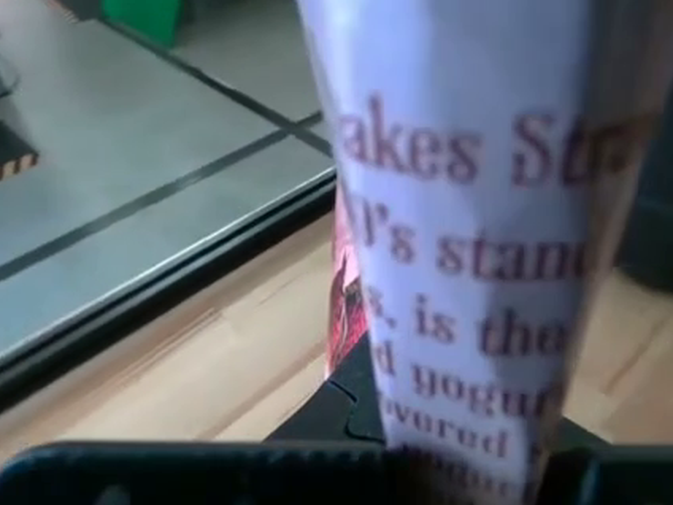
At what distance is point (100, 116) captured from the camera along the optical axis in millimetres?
2418

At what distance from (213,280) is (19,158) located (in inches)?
87.89

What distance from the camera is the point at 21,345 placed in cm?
31.3

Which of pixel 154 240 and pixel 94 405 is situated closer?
pixel 94 405

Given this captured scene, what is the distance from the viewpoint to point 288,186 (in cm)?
194.1

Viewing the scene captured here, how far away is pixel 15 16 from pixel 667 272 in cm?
396.9

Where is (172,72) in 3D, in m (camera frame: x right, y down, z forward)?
(-0.867, -0.954, 2.755)

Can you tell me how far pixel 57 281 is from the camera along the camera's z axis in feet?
5.329

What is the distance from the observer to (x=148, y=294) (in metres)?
0.342

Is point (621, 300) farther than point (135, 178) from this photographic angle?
No

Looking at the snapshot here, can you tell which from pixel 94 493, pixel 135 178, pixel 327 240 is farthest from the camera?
pixel 135 178

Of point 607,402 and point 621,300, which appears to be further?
point 621,300

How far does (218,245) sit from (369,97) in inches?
13.41

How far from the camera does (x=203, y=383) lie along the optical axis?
0.305m

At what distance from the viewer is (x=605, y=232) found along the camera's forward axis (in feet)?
0.159

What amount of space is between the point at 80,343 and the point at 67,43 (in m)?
3.361

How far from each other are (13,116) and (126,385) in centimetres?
265.6

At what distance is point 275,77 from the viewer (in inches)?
104.80

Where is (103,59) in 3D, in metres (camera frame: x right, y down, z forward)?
(-1.296, -1.078, 2.917)

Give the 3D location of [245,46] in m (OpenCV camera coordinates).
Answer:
(-0.524, -1.187, 2.985)

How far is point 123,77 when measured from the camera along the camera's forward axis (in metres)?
2.737

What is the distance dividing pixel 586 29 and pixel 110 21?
3.816 meters

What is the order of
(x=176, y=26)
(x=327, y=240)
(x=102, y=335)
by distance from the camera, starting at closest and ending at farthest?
(x=102, y=335) < (x=327, y=240) < (x=176, y=26)
